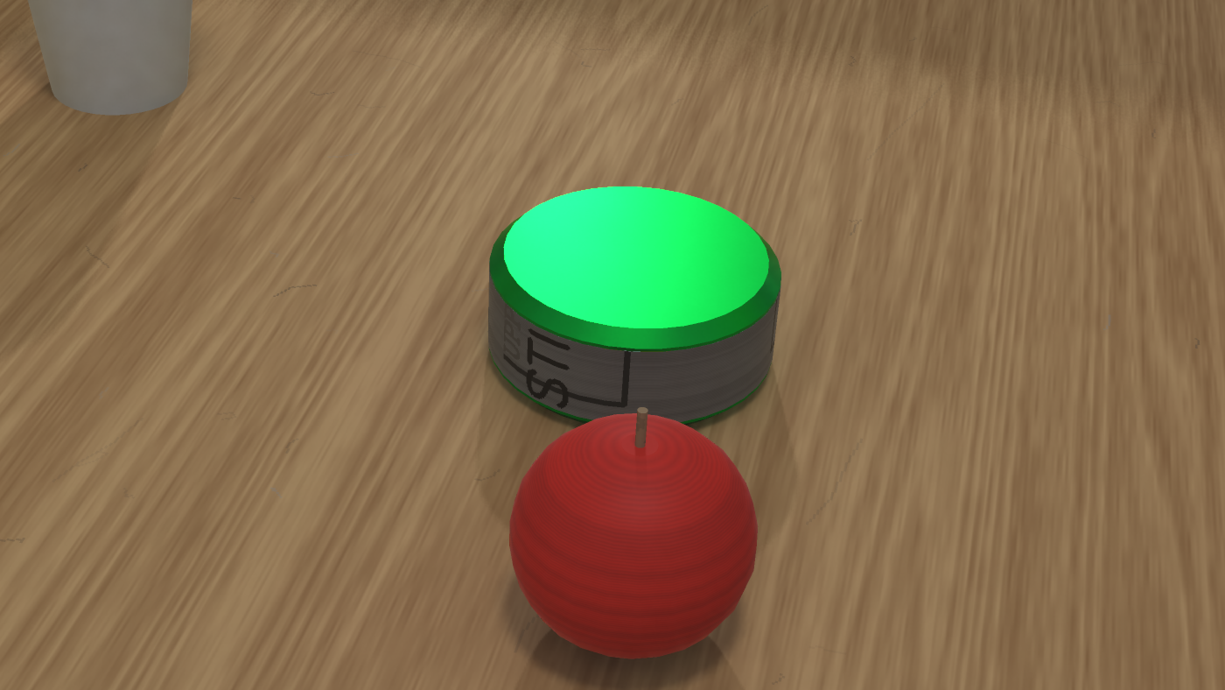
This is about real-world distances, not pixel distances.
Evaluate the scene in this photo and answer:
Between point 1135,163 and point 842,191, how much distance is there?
0.366 ft

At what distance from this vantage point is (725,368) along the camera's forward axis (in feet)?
1.84

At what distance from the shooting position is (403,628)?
1.624ft

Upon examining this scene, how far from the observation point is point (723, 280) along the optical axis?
56.8cm

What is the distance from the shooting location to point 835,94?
0.74 metres

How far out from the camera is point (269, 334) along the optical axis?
23.48 inches

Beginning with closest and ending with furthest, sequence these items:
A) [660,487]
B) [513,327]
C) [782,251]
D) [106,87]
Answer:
[660,487] → [513,327] → [782,251] → [106,87]

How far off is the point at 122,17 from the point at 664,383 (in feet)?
0.82

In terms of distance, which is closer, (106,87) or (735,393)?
(735,393)

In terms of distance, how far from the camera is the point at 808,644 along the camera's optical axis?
0.50 metres

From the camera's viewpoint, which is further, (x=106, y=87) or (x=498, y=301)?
(x=106, y=87)

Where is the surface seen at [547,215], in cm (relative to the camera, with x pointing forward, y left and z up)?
(59.3, 1.9, 3.8)

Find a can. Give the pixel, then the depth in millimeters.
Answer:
(633, 305), 556 millimeters

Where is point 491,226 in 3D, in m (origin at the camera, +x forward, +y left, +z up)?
(0.653, 0.040, 0.039)

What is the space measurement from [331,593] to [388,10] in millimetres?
339

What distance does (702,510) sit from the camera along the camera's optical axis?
46.2 centimetres

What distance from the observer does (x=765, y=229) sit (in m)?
0.66

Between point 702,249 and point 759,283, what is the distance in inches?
0.92
